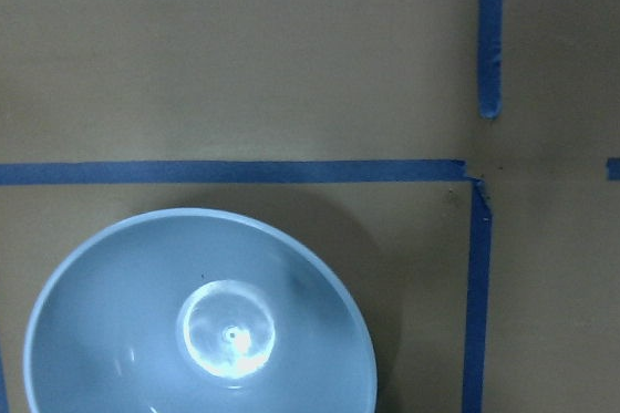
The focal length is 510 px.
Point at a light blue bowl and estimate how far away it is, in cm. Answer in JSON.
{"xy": [186, 319], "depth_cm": 24.3}
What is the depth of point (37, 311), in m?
0.196
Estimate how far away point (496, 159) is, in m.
0.227
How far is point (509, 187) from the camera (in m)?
0.229
